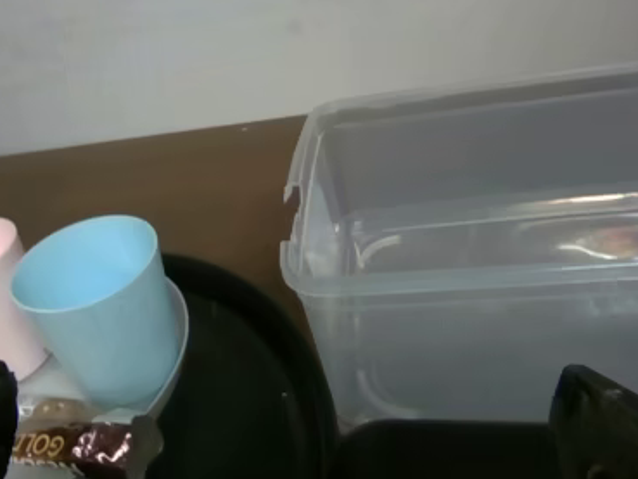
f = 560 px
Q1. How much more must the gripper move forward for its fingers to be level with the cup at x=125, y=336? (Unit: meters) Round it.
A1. 0.14 m

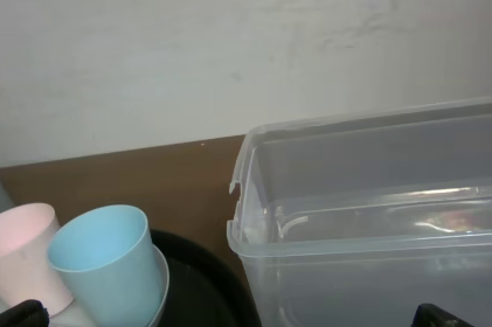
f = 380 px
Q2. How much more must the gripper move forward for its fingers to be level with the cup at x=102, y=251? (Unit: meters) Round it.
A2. 0.19 m

